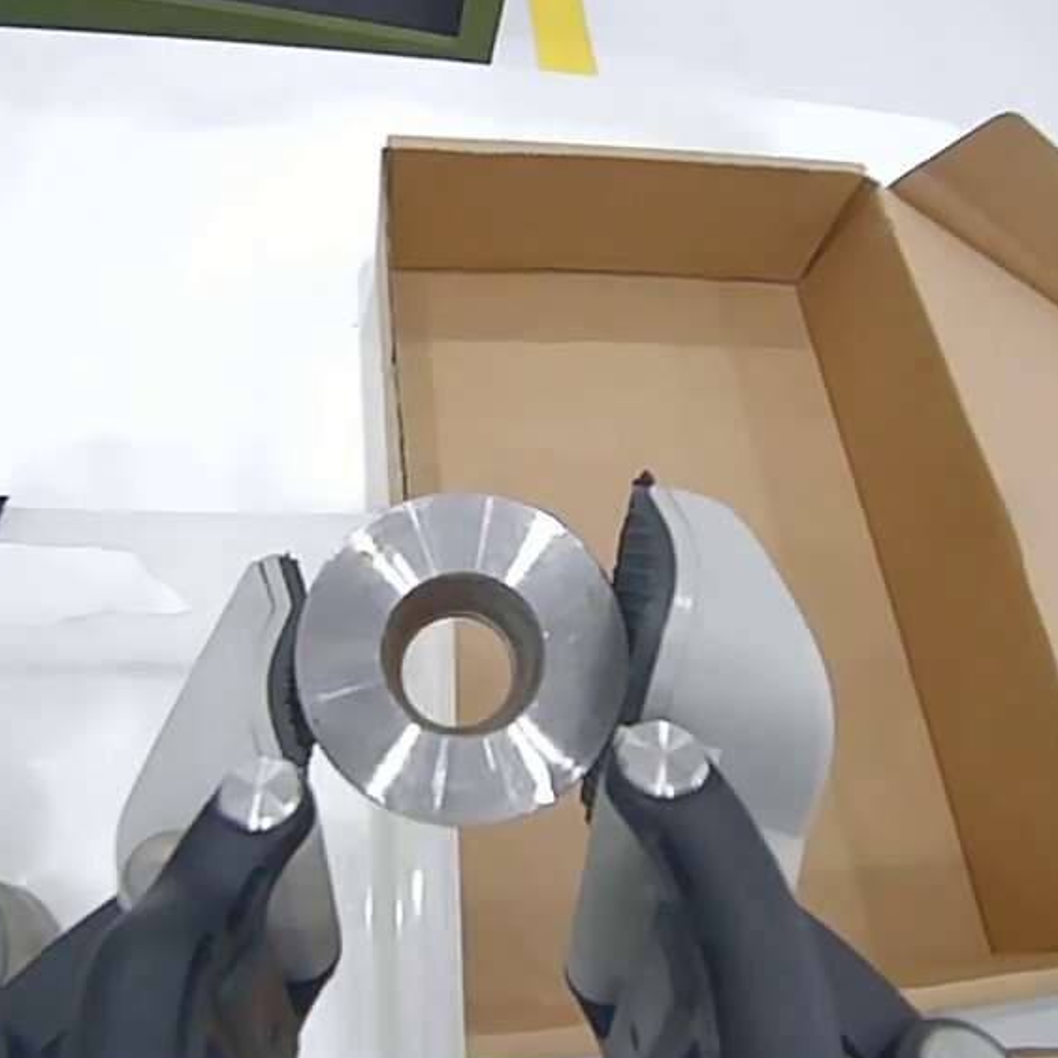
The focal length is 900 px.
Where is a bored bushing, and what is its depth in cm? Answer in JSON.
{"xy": [390, 744], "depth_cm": 11.0}
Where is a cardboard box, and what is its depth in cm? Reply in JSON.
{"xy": [639, 411], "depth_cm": 38.8}
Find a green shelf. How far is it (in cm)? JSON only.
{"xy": [74, 0], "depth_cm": 66.0}
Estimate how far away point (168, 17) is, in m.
0.675
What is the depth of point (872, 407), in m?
0.379
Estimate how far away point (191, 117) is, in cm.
43.0
